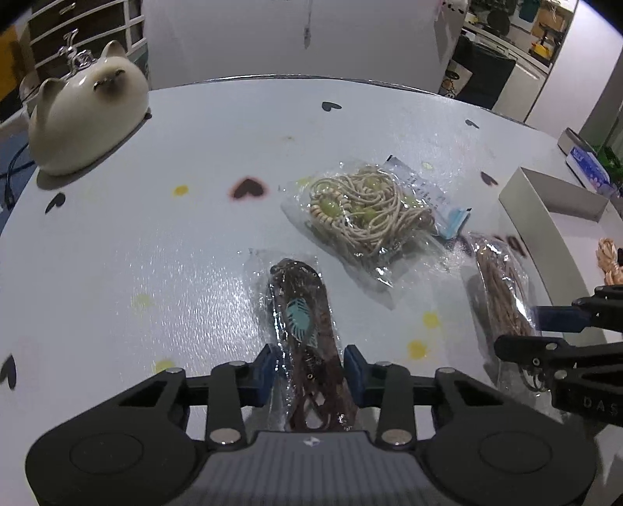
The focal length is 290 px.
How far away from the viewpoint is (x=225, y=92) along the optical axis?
335 millimetres

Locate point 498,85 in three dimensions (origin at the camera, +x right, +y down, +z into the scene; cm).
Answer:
(91.7, -95.5, 94.3)

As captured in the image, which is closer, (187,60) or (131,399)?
(131,399)

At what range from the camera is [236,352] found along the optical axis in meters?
0.168

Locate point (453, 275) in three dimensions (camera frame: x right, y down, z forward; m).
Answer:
(0.117, -0.005, 0.216)

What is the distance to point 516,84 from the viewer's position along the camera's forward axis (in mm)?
1345

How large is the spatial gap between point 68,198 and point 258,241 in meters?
0.221

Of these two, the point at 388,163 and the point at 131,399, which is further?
the point at 388,163

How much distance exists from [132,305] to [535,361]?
0.873 ft

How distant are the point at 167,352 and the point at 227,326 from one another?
4.3cm

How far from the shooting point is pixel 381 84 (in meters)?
0.408

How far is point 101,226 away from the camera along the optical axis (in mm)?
202

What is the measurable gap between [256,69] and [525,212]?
98.3 cm

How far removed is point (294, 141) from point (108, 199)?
198 millimetres

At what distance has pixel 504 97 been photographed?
1.517 m

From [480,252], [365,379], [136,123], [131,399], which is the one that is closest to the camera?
[131,399]

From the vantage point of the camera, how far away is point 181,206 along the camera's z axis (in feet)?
0.724

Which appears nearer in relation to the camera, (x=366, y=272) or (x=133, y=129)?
(x=366, y=272)

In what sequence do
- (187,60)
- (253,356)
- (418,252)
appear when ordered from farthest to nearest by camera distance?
1. (187,60)
2. (418,252)
3. (253,356)

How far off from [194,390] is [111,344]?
121 millimetres

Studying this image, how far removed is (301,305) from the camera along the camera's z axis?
5.90 inches

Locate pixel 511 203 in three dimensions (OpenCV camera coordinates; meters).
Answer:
(0.227, -0.089, 0.262)

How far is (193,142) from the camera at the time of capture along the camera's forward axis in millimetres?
267
